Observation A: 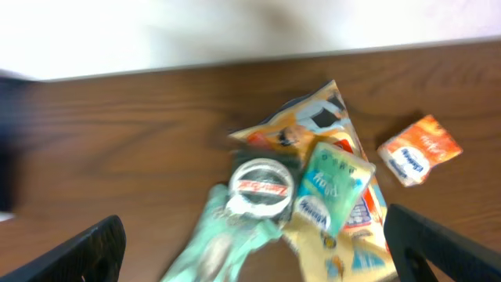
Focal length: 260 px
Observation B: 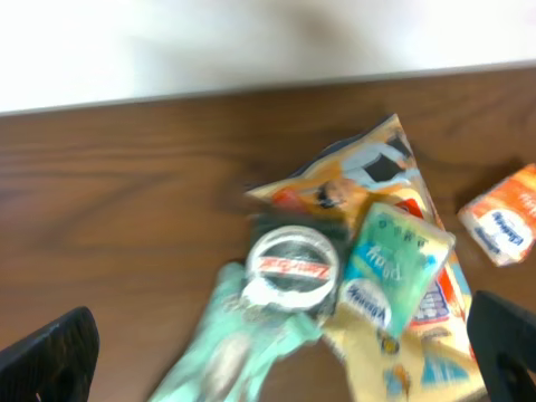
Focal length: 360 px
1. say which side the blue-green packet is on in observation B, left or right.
right
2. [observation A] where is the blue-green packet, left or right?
right
